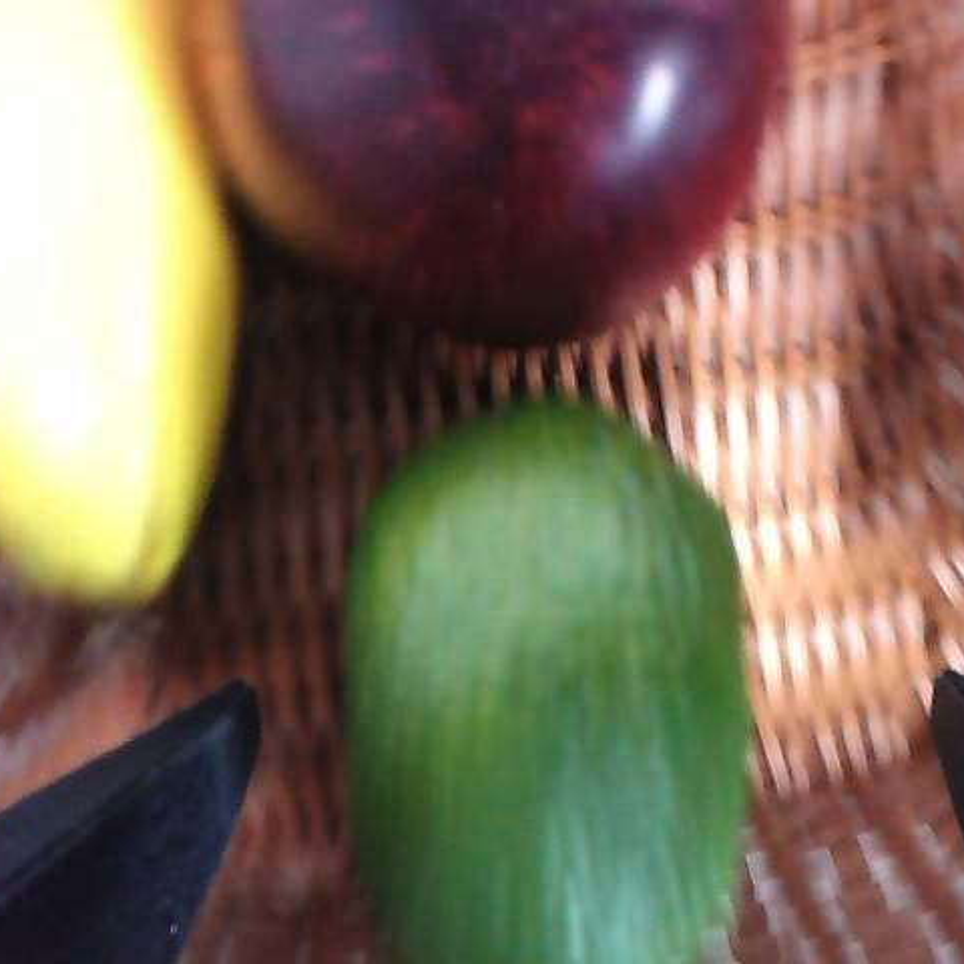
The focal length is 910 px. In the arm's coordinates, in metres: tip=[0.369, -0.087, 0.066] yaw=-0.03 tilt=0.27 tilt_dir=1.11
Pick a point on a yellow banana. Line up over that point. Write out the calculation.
Yellow banana: at (87, 246)
Where the gripper would land: (606, 702)
Error right in the image: about -0.059 m
Error up in the image: about 0.058 m
Image right, in the arm's axes = (cos(yaw), sin(yaw)) = (cos(-0.03), sin(-0.03)) = (1.000, -0.030)
Image up, in the arm's axes = (-sin(yaw), cos(yaw)) = (0.030, 1.000)
Move = error right * image right + error up * image up = -0.059 * (1.000, -0.030) + 0.058 * (0.030, 1.000) = (-0.057, 0.060) m
New position = tip + move = (0.369, -0.087) + (-0.057, 0.060) = (0.312, -0.027) m
Length of the move = sqrt((-0.057)^2 + 0.060^2) = 0.083 m
Lined up already (within 0.02 m)? 0.083 >= 0.02, so no
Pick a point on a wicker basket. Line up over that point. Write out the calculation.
Wicker basket: at (938, 372)
Where the gripper would land: (606, 702)
Error right in the image: about 0.056 m
Error up in the image: about 0.045 m
Image right, in the arm's axes = (cos(yaw), sin(yaw)) = (cos(-0.03), sin(-0.03)) = (1.000, -0.030)
Image up, in the arm's axes = (-sin(yaw), cos(yaw)) = (0.030, 1.000)
Move = error right * image right + error up * image up = 0.056 * (1.000, -0.030) + 0.045 * (0.030, 1.000) = (0.057, 0.043) m
New position = tip + move = (0.369, -0.087) + (0.057, 0.043) = (0.426, -0.044) m
Length of the move = sqrt(0.057^2 + 0.043^2) = 0.071 m
Lined up already (within 0.02 m)? 0.071 >= 0.02, so no
